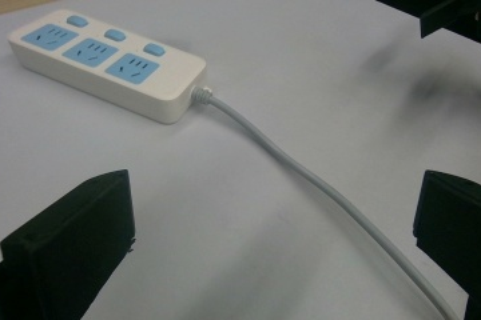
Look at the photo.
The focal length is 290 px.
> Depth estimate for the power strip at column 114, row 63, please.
From where the picture was taken, the power strip at column 114, row 63 is about 24.9 cm away.
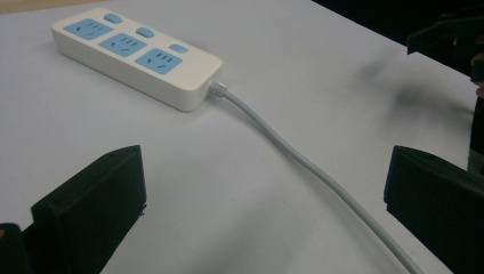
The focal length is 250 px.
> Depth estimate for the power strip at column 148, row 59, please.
From where the picture was taken, the power strip at column 148, row 59 is about 23.9 cm away.
